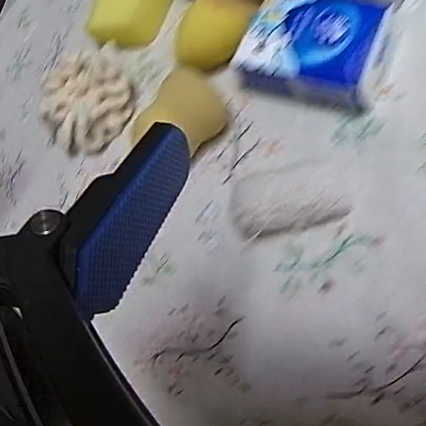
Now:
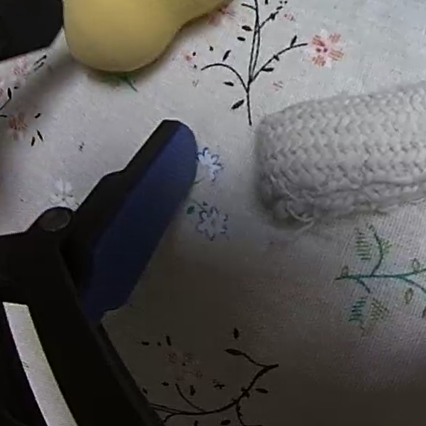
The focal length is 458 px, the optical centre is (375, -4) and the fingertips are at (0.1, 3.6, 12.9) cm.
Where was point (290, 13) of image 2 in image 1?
[254, 129]
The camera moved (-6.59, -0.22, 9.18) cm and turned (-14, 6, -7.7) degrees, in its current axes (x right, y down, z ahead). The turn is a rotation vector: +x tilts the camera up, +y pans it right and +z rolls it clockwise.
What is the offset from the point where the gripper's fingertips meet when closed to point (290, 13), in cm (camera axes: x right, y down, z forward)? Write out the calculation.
In image 1: (254, 129)
Lens distortion: too large to triangulate
Depth ~ 13.5 cm
Right of the camera = (x - centre x) * depth / focal length = (290 - 375) * 13.5 / 458 = -2.5 cm
Down from the camera = (y - centre y) * depth / focal length = (13 - (-4)) * 13.5 / 458 = 0.5 cm
From the fingertips = (right, down, depth) - fingertips = (-2.5, 0.5, 13.5) - (0.1, 3.6, 12.9) = (-2.6, -3.1, 0.6) cm
Between the fingers? no
